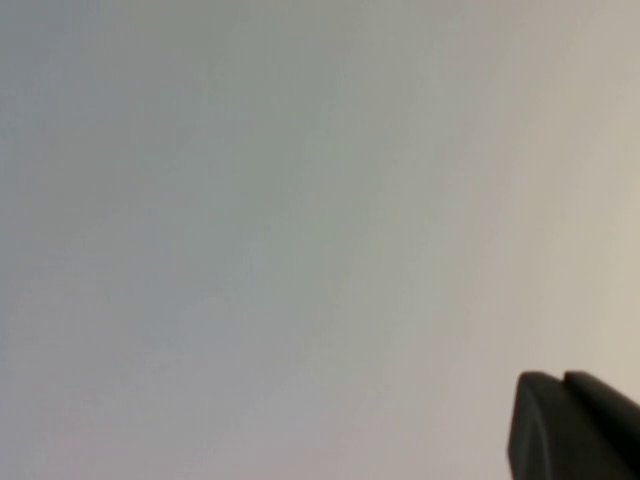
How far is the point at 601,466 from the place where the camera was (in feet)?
0.26

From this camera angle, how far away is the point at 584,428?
0.09 metres
